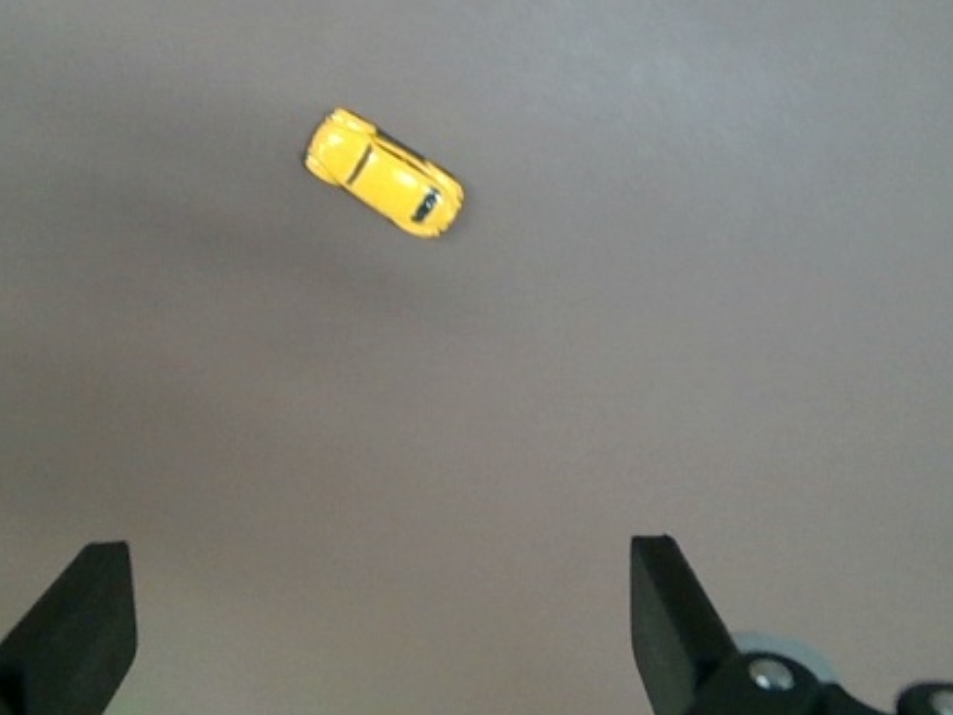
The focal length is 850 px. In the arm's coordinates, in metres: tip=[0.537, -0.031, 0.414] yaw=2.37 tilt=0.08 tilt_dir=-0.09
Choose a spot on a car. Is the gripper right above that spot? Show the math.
Car: at (383, 173)
Going straight down, the gripper lands at: (457, 225)
Error right in the picture ≈ -0.044 m
Error up in the picture ≈ 0.040 m
Picture right, in the arm's axes = (cos(yaw), sin(yaw)) = (cos(2.37), sin(2.37)) = (-0.717, 0.697)
Picture up, in the arm's axes = (-sin(yaw), cos(yaw)) = (-0.697, -0.717)
Move = error right × picture right + error up × picture up = -0.044 × (-0.717, 0.697) + 0.040 × (-0.697, -0.717) = (0.004, -0.059) m
Goal = tip + move = (0.537, -0.031) + (0.004, -0.059) = (0.541, -0.090) m
Length of the move = √(0.004² + (-0.059)²) = 0.059 m
Lined up (within 0.02 m)? 0.059 ≥ 0.02, so no
